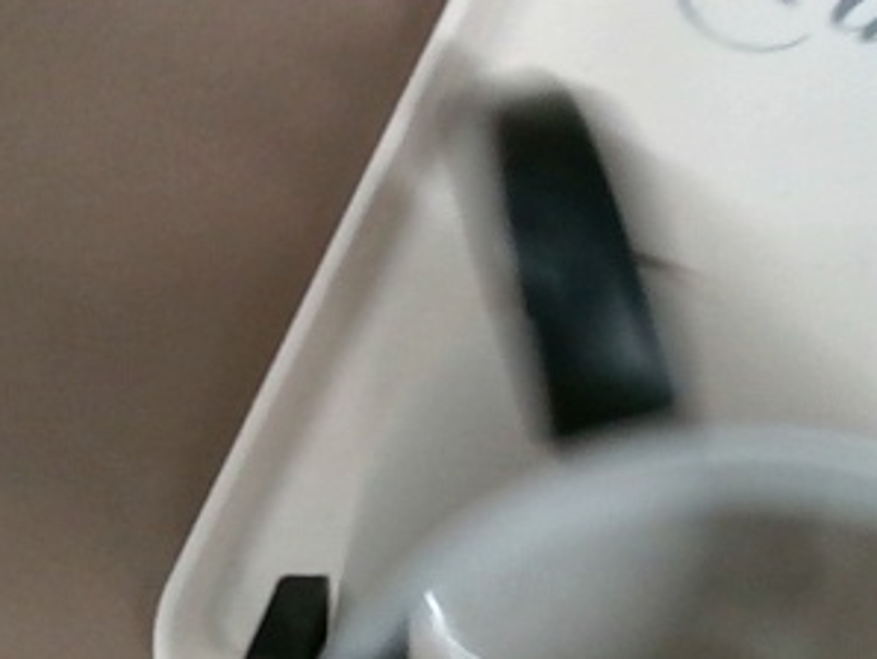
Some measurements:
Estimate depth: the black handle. 5 in
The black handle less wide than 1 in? yes
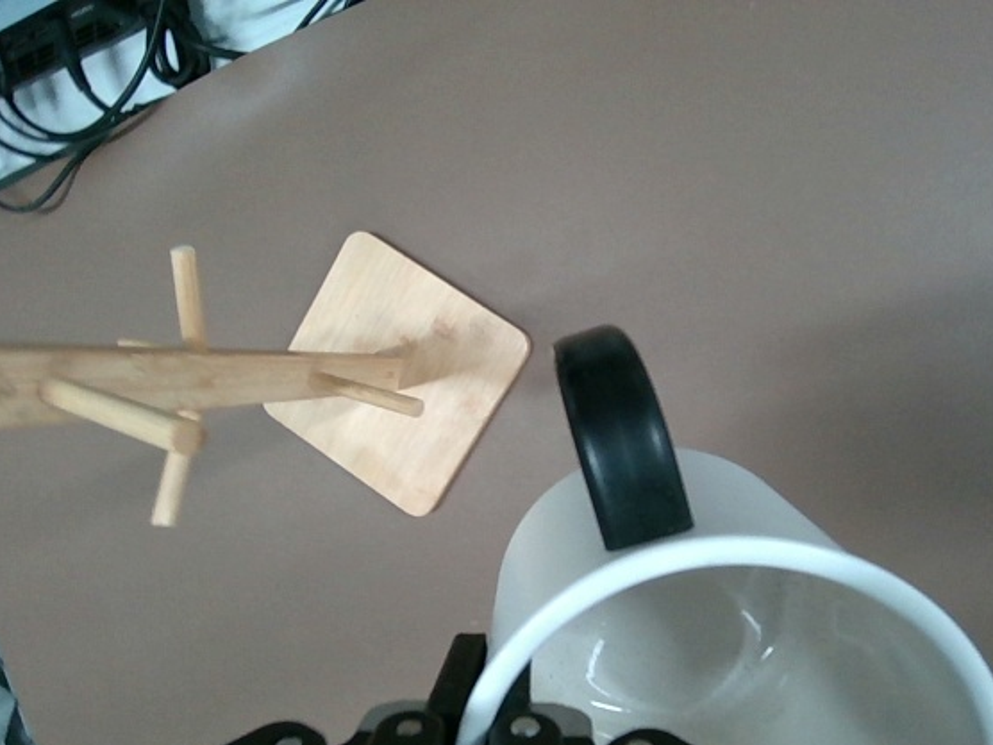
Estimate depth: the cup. 8 in
